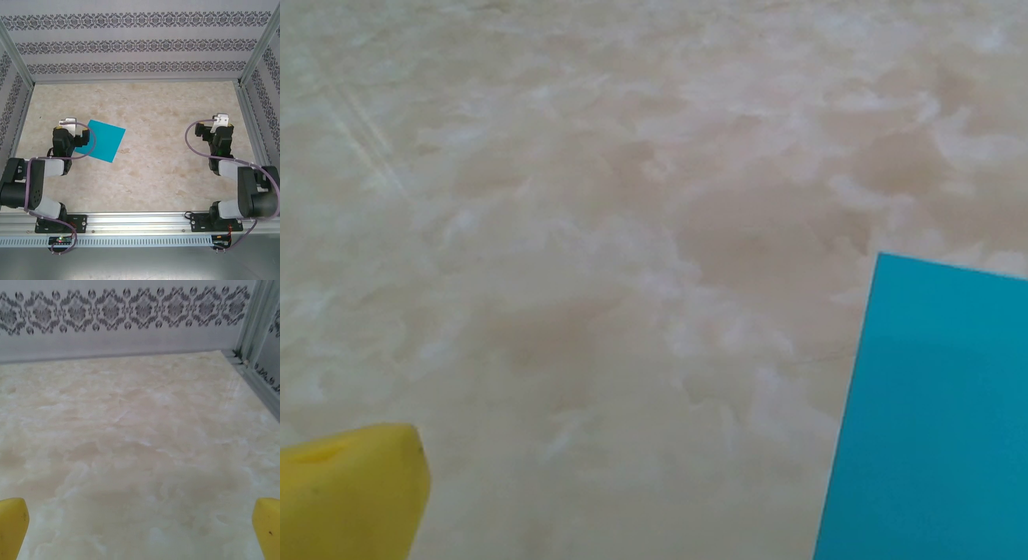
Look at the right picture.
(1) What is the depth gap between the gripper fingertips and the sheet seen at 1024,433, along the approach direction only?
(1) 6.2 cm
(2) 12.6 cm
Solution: (1)
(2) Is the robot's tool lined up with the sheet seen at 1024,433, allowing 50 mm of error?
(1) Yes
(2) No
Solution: (2)
